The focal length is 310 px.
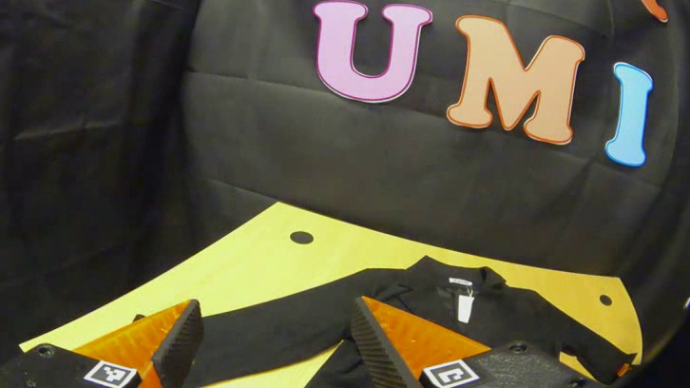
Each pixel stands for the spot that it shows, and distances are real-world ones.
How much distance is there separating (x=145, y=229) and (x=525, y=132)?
1.10 metres

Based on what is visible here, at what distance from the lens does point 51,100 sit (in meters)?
0.37

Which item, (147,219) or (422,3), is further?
(147,219)

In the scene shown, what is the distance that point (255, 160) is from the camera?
819 millimetres

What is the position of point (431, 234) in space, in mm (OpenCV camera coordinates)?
(231, 123, 767)

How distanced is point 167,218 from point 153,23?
70.0 centimetres

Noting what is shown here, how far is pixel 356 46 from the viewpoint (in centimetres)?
67.3

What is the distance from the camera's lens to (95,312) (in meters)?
0.29

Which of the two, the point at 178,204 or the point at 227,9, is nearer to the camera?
the point at 227,9

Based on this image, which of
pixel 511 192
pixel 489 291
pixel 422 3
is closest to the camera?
pixel 489 291

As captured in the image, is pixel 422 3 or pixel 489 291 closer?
pixel 489 291

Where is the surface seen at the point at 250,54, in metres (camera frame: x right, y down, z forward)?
(-0.255, -0.446, 0.733)

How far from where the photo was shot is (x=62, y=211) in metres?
0.46

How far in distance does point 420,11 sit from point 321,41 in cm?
27.6

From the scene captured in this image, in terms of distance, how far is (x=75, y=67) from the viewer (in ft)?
1.33

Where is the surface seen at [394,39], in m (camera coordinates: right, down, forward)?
(0.140, -0.415, 0.638)

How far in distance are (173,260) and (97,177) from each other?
0.47 meters

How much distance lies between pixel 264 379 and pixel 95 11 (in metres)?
0.89

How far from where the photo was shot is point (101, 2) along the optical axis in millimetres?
387

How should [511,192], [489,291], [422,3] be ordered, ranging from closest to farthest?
[489,291] → [422,3] → [511,192]

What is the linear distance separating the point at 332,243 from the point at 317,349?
296mm

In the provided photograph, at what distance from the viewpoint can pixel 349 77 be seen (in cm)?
70.5

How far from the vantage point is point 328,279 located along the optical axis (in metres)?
0.52
